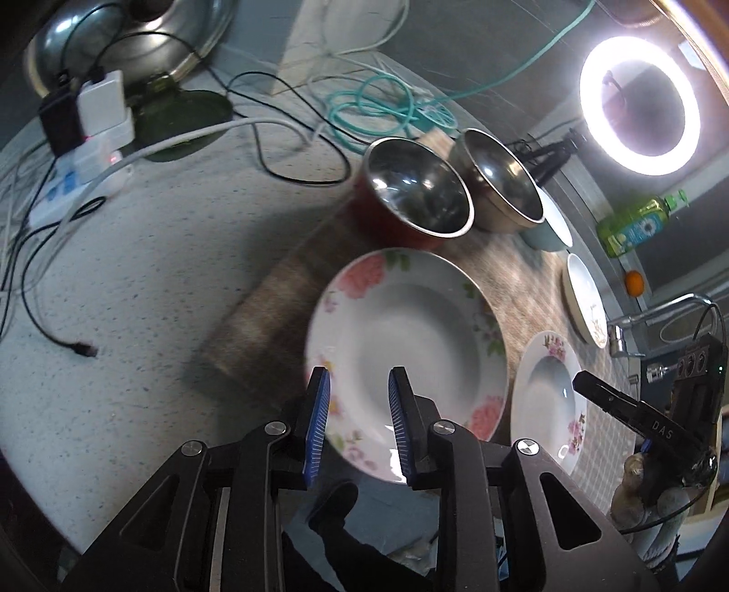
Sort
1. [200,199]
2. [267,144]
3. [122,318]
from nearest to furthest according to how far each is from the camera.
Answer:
[122,318], [200,199], [267,144]

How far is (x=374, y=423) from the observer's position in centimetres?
19.2

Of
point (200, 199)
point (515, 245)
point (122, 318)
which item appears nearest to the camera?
point (122, 318)

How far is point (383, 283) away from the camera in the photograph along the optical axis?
21.4cm

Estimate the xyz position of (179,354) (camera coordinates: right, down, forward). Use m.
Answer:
(-0.137, 0.039, 0.180)

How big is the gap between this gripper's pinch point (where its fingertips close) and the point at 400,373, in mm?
24

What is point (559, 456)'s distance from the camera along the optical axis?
0.818ft

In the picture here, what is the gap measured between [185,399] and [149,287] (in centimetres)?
9.6

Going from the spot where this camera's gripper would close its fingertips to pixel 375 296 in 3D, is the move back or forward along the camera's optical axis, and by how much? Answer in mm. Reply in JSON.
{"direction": "forward", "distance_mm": 83}

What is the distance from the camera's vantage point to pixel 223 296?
0.686 feet

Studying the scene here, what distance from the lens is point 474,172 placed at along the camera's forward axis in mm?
246

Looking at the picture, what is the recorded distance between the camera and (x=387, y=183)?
9.74 inches

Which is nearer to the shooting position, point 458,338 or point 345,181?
point 458,338

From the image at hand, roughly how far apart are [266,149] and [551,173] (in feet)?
1.678

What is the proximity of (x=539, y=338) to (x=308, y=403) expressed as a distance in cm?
28.2

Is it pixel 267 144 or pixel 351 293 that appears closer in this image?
pixel 351 293

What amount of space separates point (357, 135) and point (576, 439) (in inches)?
20.44

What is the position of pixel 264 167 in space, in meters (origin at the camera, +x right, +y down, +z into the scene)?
(-0.101, -0.144, 0.261)

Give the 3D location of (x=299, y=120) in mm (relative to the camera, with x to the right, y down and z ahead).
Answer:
(-80, -241, 307)

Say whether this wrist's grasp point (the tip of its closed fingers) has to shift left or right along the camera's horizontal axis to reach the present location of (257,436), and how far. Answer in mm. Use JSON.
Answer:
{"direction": "left", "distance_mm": 30}

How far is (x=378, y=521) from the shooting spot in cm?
76.6

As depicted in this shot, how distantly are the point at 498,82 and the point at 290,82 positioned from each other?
1.052 ft

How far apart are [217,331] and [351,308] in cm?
10.7

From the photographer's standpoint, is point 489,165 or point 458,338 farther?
point 489,165

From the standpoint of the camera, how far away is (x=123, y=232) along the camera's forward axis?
0.599ft

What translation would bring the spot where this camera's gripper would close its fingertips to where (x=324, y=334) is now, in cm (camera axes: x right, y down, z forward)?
(-2.2, -1.5, 4.5)

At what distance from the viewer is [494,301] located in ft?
0.959
